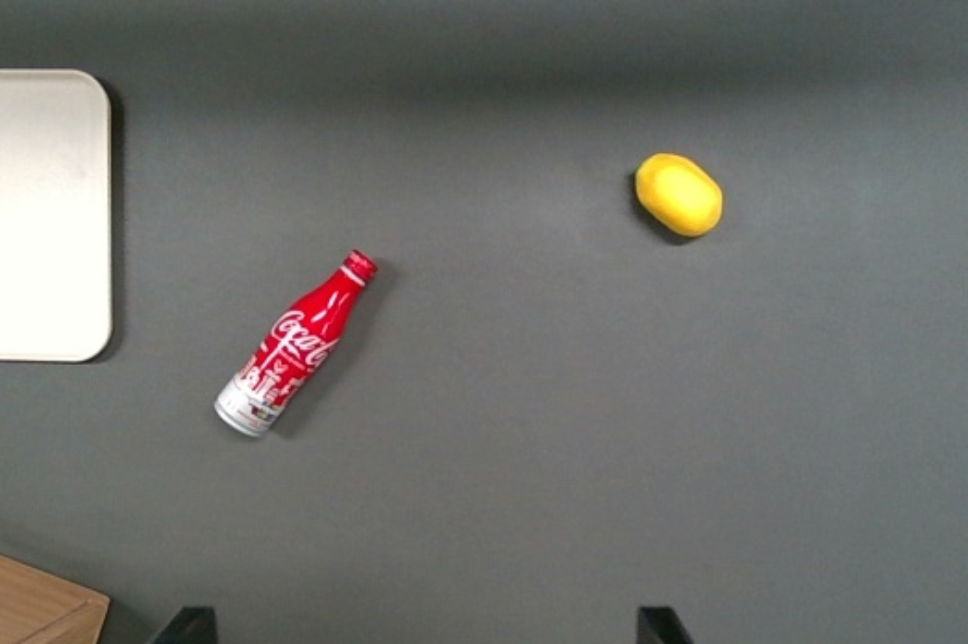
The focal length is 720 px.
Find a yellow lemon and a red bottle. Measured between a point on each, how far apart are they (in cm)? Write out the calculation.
Yellow lemon: at (683, 198), depth ~ 61.1 cm
Red bottle: at (304, 334), depth ~ 61.9 cm
Offset in the image plane ~ 34.7 cm
Depth offset = 61.9 - 61.1 = 0.8 cm
Distance = sqrt(offset in the image plane**2 + depth offset**2) = sqrt(34.7**2 + 0.8**2) = 34.7 cm
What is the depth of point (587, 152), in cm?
64.8
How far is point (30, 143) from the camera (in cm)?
66.6
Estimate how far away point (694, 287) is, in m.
0.652
